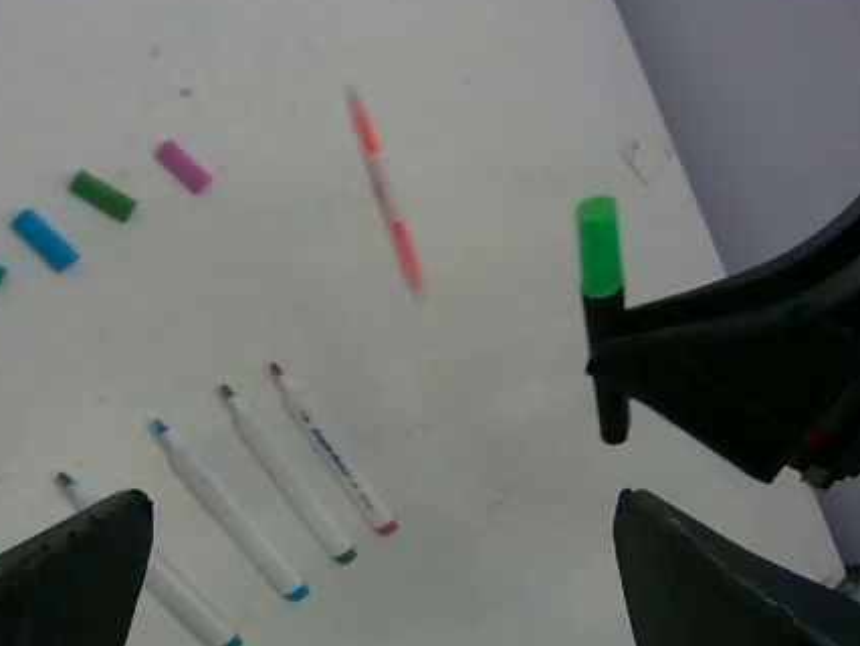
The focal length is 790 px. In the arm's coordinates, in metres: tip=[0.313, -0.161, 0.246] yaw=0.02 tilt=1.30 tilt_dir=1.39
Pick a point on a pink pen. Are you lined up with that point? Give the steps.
Pink pen: pixel (370, 146)
Spot straight below the gripper: (63, 600)
Error right in the image ~ 0.142 m
Error up in the image ~ 0.297 m
Image right, in the arm's axes = (cos(yaw), sin(yaw)) = (cos(0.02), sin(0.02)) = (1.000, 0.020)
Image up, in the arm's axes = (-sin(yaw), cos(yaw)) = (-0.020, 1.000)
Move = error right * image right + error up * image up = 0.142 * (1.000, 0.020) + 0.297 * (-0.020, 1.000) = (0.136, 0.300) m
Target = tip + move = (0.313, -0.161) + (0.136, 0.300) = (0.449, 0.139) m
Length of the move = sqrt(0.136**2 + 0.300**2) = 0.329 m
Lined up (within 0.02 m)? 0.329 >= 0.02, so no
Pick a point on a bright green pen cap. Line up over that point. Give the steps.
Bright green pen cap: pixel (598, 212)
Spot straight below the gripper: (63, 600)
Error right in the image ~ 0.112 m
Error up in the image ~ 0.125 m
Image right, in the arm's axes = (cos(yaw), sin(yaw)) = (cos(0.02), sin(0.02)) = (1.000, 0.020)
Image up, in the arm's axes = (-sin(yaw), cos(yaw)) = (-0.020, 1.000)
Move = error right * image right + error up * image up = 0.112 * (1.000, 0.020) + 0.125 * (-0.020, 1.000) = (0.110, 0.127) m
Target = tip + move = (0.313, -0.161) + (0.110, 0.127) = (0.423, -0.034) m
Length of the move = sqrt(0.110**2 + 0.127**2) = 0.168 m
Lined up before the move (within 0.02 m)? 0.168 >= 0.02, so no
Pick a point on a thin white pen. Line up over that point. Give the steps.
Thin white pen: pixel (200, 481)
Spot straight below the gripper: (63, 600)
Error right in the image ~ 0.053 m
Error up in the image ~ 0.059 m
Image right, in the arm's axes = (cos(yaw), sin(yaw)) = (cos(0.02), sin(0.02)) = (1.000, 0.020)
Image up, in the arm's axes = (-sin(yaw), cos(yaw)) = (-0.020, 1.000)
Move = error right * image right + error up * image up = 0.053 * (1.000, 0.020) + 0.059 * (-0.020, 1.000) = (0.052, 0.060) m
Target = tip + move = (0.313, -0.161) + (0.052, 0.060) = (0.365, -0.101) m
Length of the move = sqrt(0.052**2 + 0.060**2) = 0.079 m
Lined up before the move (within 0.02 m)? 0.079 >= 0.02, so no
